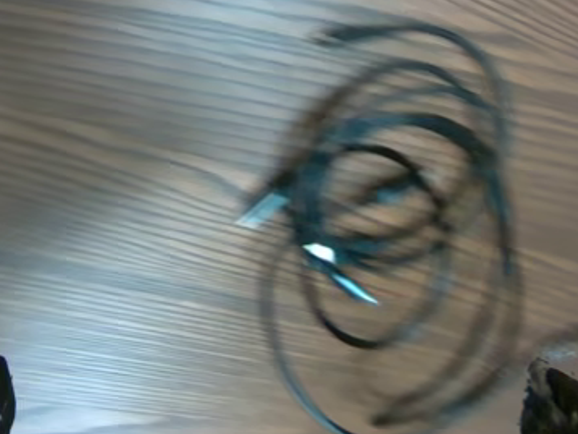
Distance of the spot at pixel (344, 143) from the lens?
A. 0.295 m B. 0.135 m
A.
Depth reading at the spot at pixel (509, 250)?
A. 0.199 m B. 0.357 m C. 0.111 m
B.
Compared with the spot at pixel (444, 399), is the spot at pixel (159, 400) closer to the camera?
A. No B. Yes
B.
